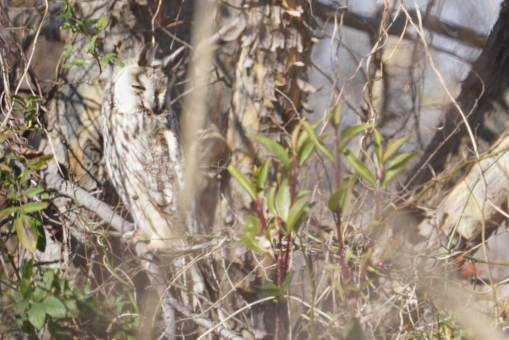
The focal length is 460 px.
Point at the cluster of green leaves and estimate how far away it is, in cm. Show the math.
Position in the image: (282, 186)
Endpoints: (255, 250), (306, 122)
Size in pixels = sqrt((306 - 255)^2 + (250 - 122)^2) = 138 px
Real size: about 16.0 cm
Distance = focal length * real size / size in pixels = 460 * 16.0 / 138 = 53.3 cm
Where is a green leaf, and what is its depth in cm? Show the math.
Position in the image: (273, 148)
Endpoints: (246, 134), (289, 161)
Size in pixels = sqrt((289 - 246)^2 + (161 - 134)^2) = 51 px
Real size: about 5.6 cm
Distance = focal length * real size / size in pixels = 460 * 5.6 / 51 = 50.5 cm
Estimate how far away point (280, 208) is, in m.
0.521
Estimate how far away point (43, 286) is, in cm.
79.5
